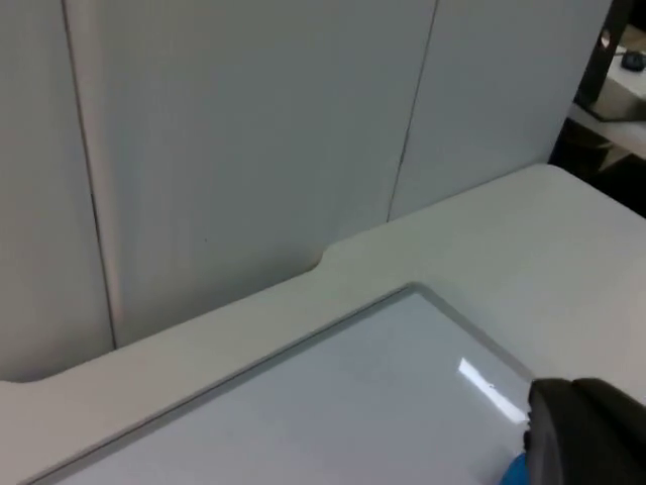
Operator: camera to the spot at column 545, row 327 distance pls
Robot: 75 centimeters
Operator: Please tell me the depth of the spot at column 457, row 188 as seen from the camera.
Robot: 95 centimeters
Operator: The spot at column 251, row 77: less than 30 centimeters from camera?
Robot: No
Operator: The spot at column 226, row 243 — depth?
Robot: 69 centimeters
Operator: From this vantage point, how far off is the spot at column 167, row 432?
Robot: 56 centimeters
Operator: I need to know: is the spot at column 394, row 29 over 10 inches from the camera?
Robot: Yes
